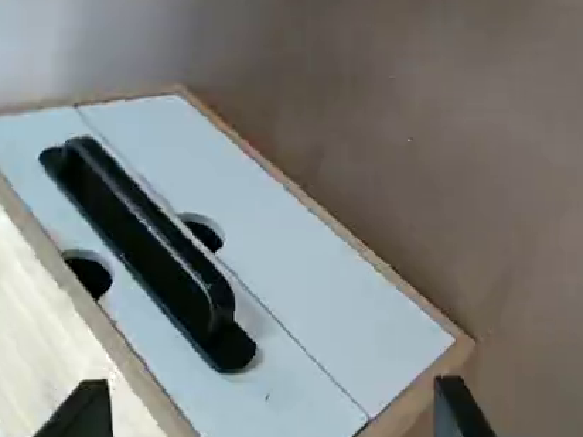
Using depth, how far is the spot at (521, 160) from the handle near (146, 252), in cm? Approximately 22.6 centimeters.
The spot at (228, 314) and the spot at (340, 408): distance, in cm? Approximately 7.7 centimeters.
Is the spot at (527, 327) or is the spot at (217, 13) the farther one from the camera? The spot at (217, 13).
Estimate depth: the handle near (146, 252). Use cm. Approximately 32.0 centimeters.
Along the viewing direction, how far away is the spot at (184, 314), in cm? Approximately 30.2 centimeters.
Depth reading at the spot at (340, 408), in cm? Approximately 29.6 centimeters.
How far does the spot at (195, 304) lie from the point of view of this shot, in cm? Approximately 30.3 centimeters.
